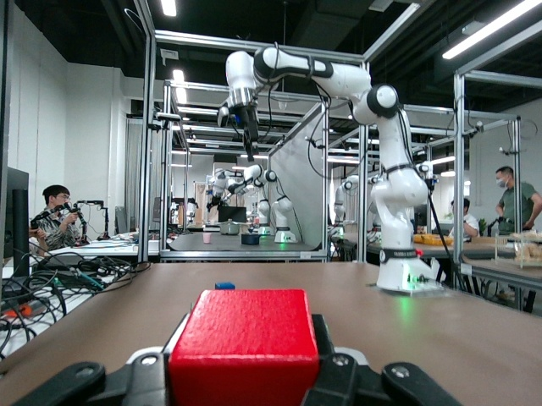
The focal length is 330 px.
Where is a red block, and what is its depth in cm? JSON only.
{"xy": [246, 351], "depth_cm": 11.0}
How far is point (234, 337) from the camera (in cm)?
11.7
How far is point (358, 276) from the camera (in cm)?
141.4
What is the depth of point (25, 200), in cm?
107.6
